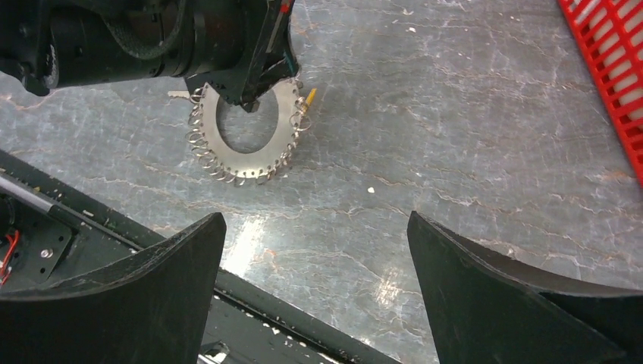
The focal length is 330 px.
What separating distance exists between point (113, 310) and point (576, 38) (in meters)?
0.478

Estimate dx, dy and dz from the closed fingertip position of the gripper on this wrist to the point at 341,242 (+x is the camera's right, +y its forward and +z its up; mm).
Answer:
(25, 208, -48)

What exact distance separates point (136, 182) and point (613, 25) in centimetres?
53.1

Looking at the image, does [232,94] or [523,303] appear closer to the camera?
[523,303]

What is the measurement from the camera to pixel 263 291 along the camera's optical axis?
361mm

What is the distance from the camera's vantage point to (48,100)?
42.4cm

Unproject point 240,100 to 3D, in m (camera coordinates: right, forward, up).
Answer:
(-0.057, 0.231, 0.058)

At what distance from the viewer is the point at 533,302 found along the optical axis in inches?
2.48

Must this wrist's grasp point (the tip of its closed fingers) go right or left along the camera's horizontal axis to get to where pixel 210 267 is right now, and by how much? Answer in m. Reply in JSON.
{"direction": "left", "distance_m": 0.041}

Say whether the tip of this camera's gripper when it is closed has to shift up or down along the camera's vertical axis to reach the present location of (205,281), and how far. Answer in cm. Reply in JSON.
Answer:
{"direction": "down", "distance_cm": 2.0}

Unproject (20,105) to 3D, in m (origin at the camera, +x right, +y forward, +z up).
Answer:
(-0.396, 0.429, 0.103)

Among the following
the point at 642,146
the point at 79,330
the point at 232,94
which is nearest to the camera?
the point at 79,330

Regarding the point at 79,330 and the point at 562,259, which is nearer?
the point at 79,330

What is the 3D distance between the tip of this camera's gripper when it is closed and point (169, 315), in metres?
0.072

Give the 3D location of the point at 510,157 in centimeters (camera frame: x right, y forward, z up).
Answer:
(20.9, 35.6, 2.8)

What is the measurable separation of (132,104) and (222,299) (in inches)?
10.57

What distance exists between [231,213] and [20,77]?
240mm

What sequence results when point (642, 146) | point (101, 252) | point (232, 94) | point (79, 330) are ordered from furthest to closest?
1. point (101, 252)
2. point (642, 146)
3. point (232, 94)
4. point (79, 330)

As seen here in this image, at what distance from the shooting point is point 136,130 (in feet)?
1.329

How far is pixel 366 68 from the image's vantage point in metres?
0.391

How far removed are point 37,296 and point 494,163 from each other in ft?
1.270

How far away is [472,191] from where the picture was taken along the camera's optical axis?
0.354 meters

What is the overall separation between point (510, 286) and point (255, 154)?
13.30 inches

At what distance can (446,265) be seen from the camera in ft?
0.347

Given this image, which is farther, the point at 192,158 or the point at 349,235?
the point at 192,158

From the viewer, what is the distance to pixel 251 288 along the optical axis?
0.362m

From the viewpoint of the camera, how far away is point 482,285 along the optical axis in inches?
3.25
